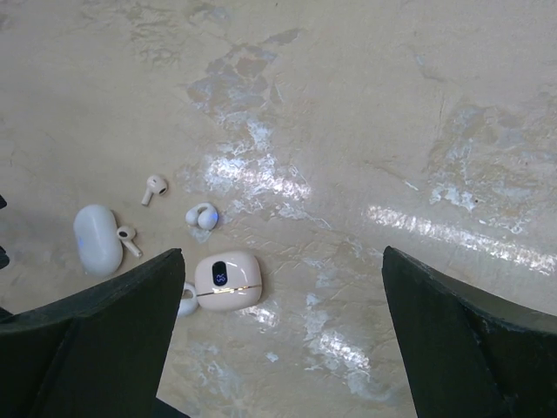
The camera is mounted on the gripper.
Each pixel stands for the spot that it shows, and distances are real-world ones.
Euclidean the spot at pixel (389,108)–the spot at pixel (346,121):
3.4 cm
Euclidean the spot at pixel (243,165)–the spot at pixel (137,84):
15.3 cm
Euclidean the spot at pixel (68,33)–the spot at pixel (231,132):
25.5 cm
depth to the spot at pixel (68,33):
38.6 cm
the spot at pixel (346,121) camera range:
27.2 cm
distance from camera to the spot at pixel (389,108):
26.4 cm
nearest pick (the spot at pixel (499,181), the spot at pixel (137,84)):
The spot at pixel (499,181)
